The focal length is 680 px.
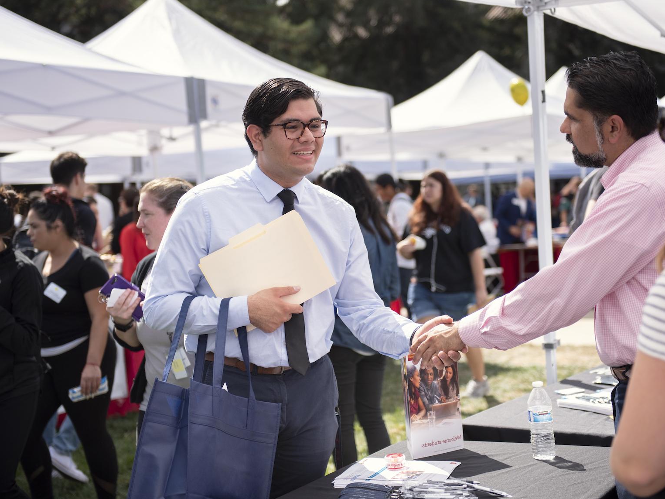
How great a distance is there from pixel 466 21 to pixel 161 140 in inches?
662

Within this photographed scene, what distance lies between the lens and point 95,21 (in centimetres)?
1832

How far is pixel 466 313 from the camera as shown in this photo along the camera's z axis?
5.78 metres

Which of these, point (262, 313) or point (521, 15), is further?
point (521, 15)

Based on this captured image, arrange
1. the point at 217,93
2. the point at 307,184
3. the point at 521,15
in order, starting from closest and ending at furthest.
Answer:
1. the point at 307,184
2. the point at 217,93
3. the point at 521,15

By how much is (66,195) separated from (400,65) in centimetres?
2179

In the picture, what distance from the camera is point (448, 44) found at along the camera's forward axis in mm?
23882

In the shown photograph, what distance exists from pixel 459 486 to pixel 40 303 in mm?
2260

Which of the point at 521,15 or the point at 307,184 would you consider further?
the point at 521,15

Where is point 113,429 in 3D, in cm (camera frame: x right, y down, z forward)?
(-173, 143, 543)

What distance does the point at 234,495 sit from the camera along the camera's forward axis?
188 centimetres

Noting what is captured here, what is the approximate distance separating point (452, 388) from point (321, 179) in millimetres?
2144

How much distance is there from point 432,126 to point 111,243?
15.2 ft

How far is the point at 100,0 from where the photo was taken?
640 inches

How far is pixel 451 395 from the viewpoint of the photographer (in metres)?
2.34

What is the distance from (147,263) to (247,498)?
1.46 metres

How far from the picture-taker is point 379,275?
4.14 m

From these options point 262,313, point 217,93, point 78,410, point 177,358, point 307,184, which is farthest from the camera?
point 217,93

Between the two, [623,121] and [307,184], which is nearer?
[623,121]

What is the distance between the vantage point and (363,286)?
2.38 meters

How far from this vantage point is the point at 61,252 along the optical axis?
3.73m

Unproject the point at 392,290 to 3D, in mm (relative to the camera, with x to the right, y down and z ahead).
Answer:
(378, 256, 4255)

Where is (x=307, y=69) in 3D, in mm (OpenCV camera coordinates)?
(-726, -5270, 19889)
